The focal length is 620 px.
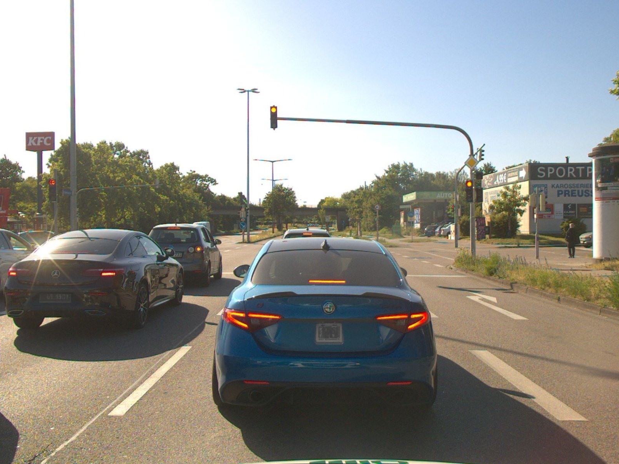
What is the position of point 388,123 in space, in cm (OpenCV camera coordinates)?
(314, -411, 2464)

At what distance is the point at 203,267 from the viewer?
15.9 m

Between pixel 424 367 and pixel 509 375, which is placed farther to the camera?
pixel 509 375

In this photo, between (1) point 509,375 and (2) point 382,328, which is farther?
(1) point 509,375

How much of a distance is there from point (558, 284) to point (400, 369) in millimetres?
11210

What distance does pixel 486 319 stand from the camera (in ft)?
35.5

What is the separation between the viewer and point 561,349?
8159 millimetres

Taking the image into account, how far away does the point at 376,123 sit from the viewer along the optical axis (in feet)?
80.8

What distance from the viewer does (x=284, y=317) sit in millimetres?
4647

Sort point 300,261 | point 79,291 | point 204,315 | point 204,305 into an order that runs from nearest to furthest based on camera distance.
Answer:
point 300,261 → point 79,291 → point 204,315 → point 204,305

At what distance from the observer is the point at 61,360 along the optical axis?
23.7ft

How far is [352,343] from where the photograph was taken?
15.1ft

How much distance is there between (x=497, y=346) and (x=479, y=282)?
10376 millimetres

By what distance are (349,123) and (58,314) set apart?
58.1 feet

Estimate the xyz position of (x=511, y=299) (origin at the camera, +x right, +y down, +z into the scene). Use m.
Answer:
(4.55, 1.46, 13.97)

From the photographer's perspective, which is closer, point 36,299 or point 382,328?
point 382,328

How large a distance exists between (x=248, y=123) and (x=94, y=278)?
5400 centimetres

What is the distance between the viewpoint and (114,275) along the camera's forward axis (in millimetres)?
8739

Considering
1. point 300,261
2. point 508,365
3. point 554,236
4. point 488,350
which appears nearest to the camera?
point 300,261

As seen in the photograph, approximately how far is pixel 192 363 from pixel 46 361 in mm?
1696

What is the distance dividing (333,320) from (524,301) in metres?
10.3

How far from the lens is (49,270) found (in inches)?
340

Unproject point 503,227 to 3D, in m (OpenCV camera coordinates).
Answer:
(16.94, -0.39, 54.20)
